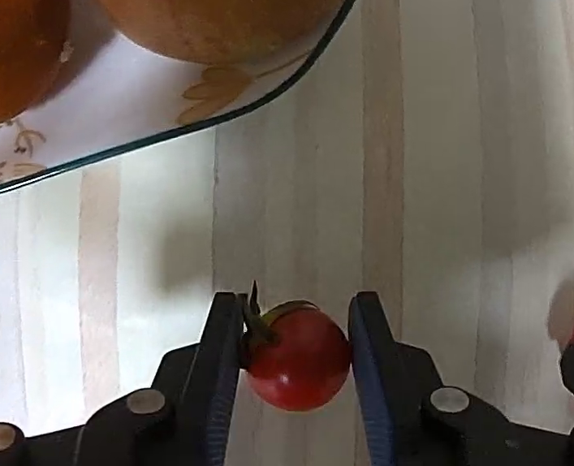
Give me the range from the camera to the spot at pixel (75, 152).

Looks like 11.5 centimetres.

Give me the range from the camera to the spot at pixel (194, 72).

Looks like 12.8 centimetres.

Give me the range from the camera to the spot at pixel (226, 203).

Looks like 14.5 centimetres.

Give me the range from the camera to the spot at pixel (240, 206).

Looks like 14.6 centimetres.

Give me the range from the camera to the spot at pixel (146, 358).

Looks like 14.4 centimetres.

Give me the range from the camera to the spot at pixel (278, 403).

Looks like 11.9 centimetres.

